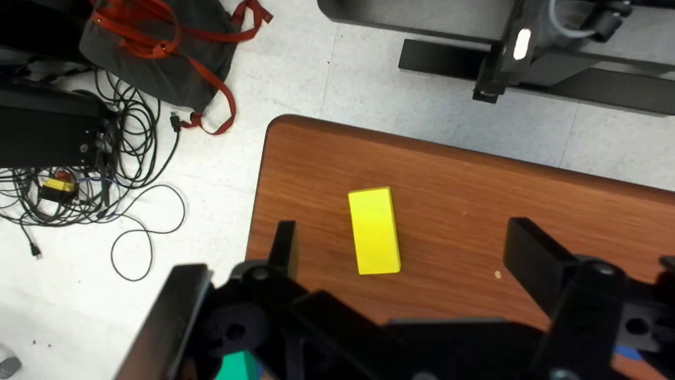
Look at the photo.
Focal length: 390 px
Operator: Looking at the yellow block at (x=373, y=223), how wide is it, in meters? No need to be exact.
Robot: 0.03m
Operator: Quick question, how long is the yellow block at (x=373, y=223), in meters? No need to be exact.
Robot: 0.06m
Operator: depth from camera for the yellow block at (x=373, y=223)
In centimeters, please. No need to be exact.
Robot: 27cm
